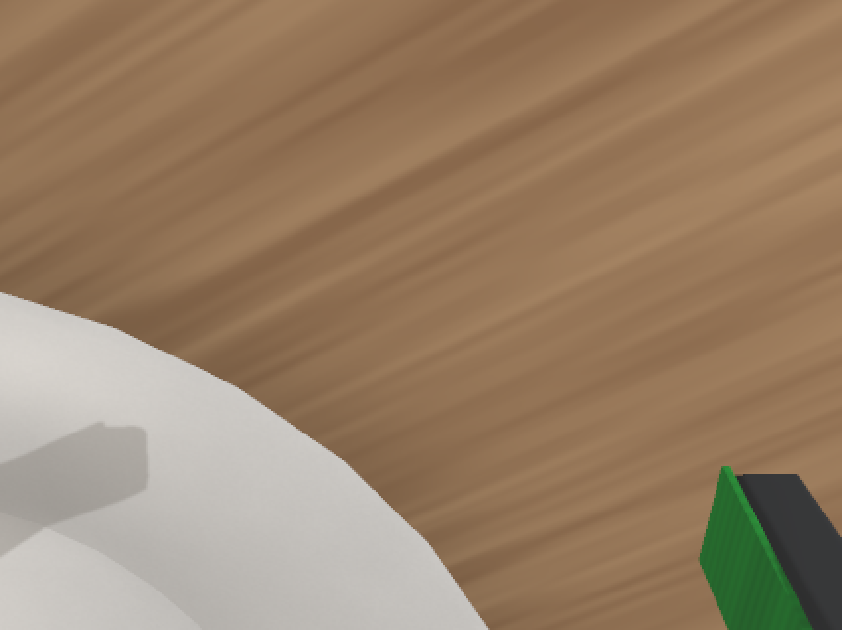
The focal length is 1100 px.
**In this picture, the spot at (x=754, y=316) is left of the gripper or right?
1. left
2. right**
2.

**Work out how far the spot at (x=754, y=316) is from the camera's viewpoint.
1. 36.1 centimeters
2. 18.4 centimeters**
2.

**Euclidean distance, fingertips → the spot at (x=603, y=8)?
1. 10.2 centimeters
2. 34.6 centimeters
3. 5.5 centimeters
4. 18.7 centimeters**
1.

